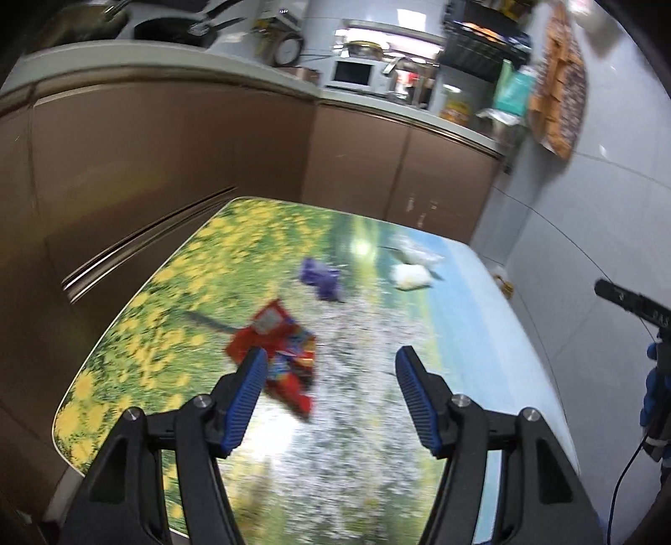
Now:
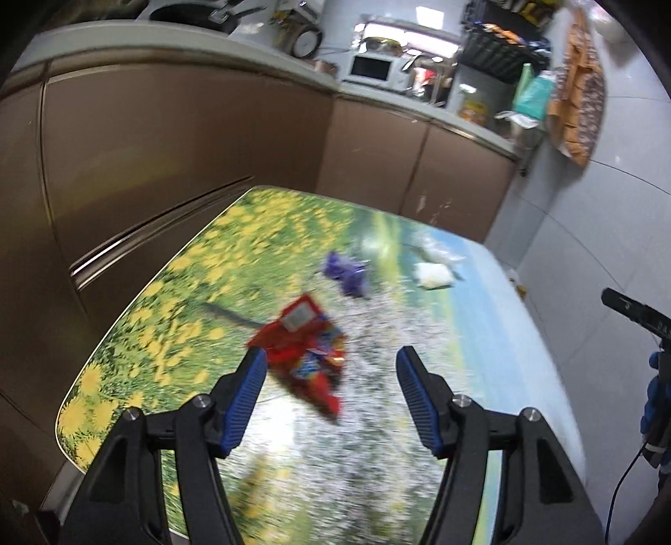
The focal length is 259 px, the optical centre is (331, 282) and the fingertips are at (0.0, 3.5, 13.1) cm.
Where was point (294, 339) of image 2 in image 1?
[264, 342]
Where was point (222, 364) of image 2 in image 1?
[203, 368]
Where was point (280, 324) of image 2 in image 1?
[252, 328]
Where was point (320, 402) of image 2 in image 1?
[292, 401]
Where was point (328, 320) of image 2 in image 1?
[298, 323]
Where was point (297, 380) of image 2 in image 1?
[268, 380]
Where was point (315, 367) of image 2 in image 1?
[285, 368]
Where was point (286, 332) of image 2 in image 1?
[257, 336]
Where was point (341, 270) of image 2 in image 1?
[316, 275]
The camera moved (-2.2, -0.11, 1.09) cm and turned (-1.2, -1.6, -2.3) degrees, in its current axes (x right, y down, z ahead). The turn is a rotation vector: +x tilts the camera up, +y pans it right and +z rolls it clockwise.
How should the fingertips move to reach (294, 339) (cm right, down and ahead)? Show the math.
Match in image 1: (264, 342)
Lens distortion: too large to triangulate
Estimated depth ≈ 19.5 cm
Right of the camera ≈ -2.9 cm
Down from the camera ≈ 4.4 cm
Offset = (right, down, depth) - fingertips = (-2.9, 4.4, 19.5) - (0.0, 3.5, 13.1) = (-2.9, 0.9, 6.4) cm
Would the fingertips close on that exact spot? no
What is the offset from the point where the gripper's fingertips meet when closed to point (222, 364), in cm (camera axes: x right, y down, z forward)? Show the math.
Match in image 1: (203, 368)
Lens distortion: too large to triangulate
Estimated depth ≈ 20.3 cm
Right of the camera ≈ -9.5 cm
Down from the camera ≈ 7.2 cm
Offset = (right, down, depth) - fingertips = (-9.5, 7.2, 20.3) - (0.0, 3.5, 13.1) = (-9.5, 3.7, 7.2) cm
Would the fingertips close on that exact spot? no
